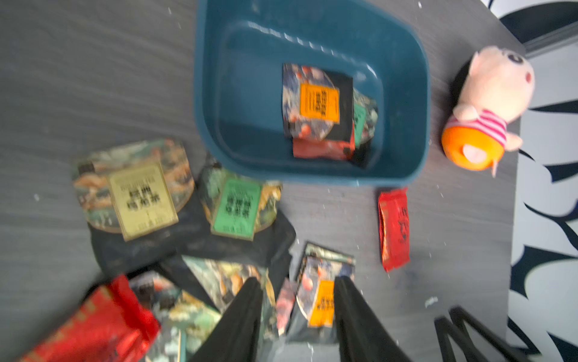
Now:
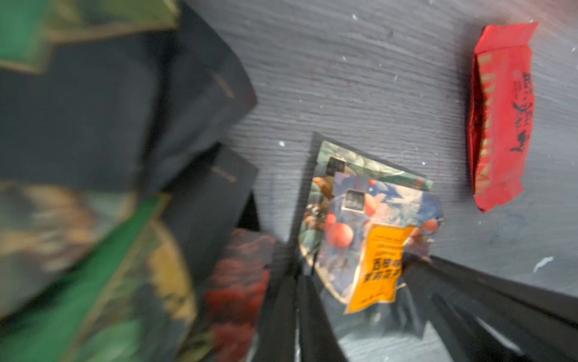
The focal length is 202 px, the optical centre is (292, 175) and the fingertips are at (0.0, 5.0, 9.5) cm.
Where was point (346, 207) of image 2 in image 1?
[310, 272]
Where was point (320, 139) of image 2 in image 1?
[307, 242]
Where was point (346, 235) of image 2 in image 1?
[310, 285]
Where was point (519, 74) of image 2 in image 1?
[400, 209]
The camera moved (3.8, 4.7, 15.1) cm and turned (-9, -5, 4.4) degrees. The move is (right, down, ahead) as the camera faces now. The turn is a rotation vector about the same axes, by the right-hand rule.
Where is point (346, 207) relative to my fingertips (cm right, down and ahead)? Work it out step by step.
In image 1: (310, 272)
Lens distortion: small, but non-square pixels can throw off triangulation
Depth by eye ≈ 9.3 cm
Right of the camera = (x - centre x) · depth / focal length = (346 - 292) · 9.3 / 202 = 2.5 cm
Down from the camera = (y - centre y) · depth / focal length = (207 - 175) · 9.3 / 202 = 1.5 cm
Offset = (right, down, depth) - fingertips = (2.5, 1.5, 9.3) - (0.0, 5.0, 9.5) = (2.5, -3.5, -0.2) cm
Would closing now pinch that exact spot? no
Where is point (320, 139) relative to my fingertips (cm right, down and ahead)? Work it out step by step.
In image 1: (307, 242)
Lens distortion: small, but non-square pixels can throw off triangulation
Depth by eye ≈ 9.9 cm
Right of the camera ≈ 1.4 cm
Down from the camera ≈ -1.6 cm
Offset = (right, down, depth) - fingertips = (1.4, -1.6, 9.9) - (0.0, 5.0, 9.5) = (1.4, -6.6, 0.4) cm
Would closing now pinch that exact spot? no
